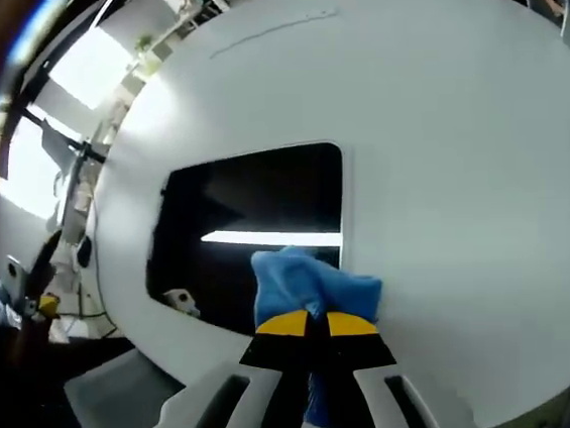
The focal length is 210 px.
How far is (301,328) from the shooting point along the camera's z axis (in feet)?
0.282

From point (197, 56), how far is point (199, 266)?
0.562m

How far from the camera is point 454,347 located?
8.6cm

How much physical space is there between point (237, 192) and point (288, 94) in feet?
0.404

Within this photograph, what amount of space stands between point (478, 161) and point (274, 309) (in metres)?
0.185

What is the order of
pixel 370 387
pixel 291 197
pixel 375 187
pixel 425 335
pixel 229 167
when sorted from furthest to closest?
pixel 229 167
pixel 291 197
pixel 375 187
pixel 425 335
pixel 370 387

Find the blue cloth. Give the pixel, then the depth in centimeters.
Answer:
[311, 284], 11.1 centimeters

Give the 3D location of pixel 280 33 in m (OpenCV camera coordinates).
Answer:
(-0.018, -0.325, 0.283)

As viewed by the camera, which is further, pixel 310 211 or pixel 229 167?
pixel 229 167

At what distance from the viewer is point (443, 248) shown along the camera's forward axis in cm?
11.0

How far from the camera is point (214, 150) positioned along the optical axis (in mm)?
228

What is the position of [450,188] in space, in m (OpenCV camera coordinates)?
(0.117, -0.019, 0.118)

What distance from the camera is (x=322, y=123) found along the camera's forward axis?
6.99 inches

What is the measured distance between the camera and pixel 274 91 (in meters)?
0.221

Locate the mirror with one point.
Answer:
(245, 211)

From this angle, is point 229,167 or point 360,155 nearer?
point 360,155

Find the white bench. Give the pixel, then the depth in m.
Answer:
(457,150), 0.121 m

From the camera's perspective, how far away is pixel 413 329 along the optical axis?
104 mm

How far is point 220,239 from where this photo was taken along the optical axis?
7.06 inches

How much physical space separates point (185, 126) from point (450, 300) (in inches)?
14.68
